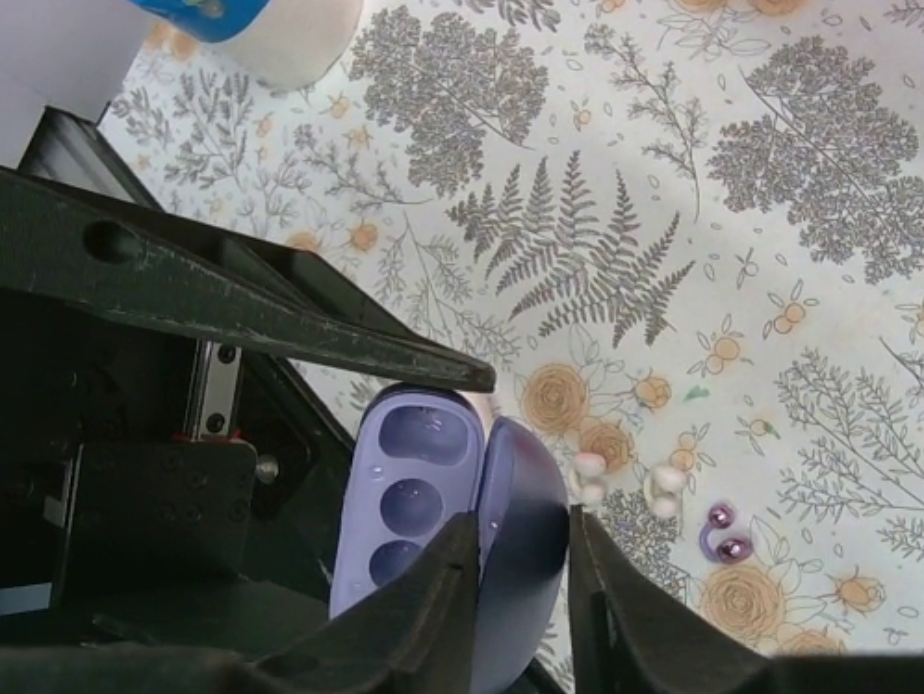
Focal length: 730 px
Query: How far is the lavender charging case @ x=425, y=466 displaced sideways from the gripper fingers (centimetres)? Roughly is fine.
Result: Left by 2 centimeters.
